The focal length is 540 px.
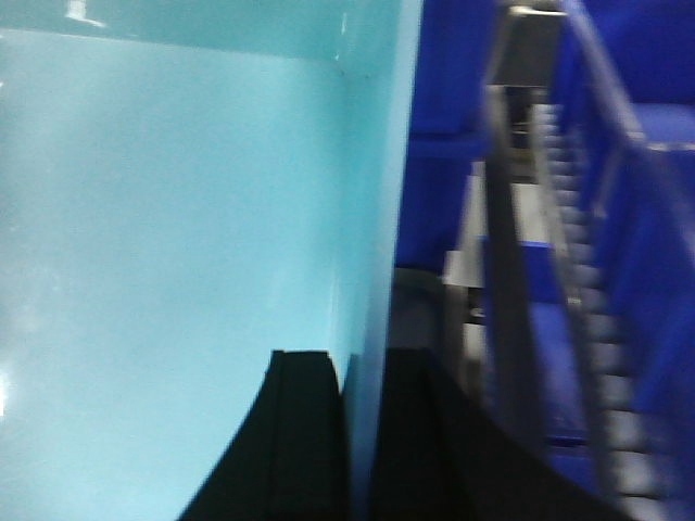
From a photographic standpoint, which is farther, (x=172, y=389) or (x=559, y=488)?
(x=172, y=389)

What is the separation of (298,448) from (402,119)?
6.7 centimetres

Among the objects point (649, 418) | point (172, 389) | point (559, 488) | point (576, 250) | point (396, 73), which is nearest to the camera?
point (559, 488)

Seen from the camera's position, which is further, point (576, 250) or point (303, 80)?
point (576, 250)

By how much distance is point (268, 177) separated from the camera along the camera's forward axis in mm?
194

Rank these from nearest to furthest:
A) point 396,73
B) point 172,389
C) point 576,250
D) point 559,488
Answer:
point 559,488, point 396,73, point 172,389, point 576,250

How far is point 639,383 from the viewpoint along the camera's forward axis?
43.4 centimetres

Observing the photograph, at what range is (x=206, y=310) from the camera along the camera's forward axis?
18.5 centimetres

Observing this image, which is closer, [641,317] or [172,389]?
[172,389]

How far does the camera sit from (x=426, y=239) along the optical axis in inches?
21.04

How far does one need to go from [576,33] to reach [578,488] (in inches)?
27.87

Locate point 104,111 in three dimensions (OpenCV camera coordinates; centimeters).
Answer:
(-8.7, -4.7, 19.5)

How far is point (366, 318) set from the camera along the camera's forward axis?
95 mm

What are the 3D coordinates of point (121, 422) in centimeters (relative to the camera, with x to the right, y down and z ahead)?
(-7.4, 5.9, 17.8)

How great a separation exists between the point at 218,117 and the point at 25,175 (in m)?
0.071

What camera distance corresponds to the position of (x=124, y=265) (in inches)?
7.35

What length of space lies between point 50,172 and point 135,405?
88mm

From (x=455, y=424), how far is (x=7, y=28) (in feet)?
0.687

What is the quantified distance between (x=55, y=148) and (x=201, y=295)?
0.247 ft

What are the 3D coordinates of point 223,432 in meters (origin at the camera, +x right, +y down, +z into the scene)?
(-0.041, 0.063, 0.180)

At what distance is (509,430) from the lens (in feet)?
1.197

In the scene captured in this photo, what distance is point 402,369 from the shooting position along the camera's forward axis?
10.3cm

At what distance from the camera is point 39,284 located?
0.185 m
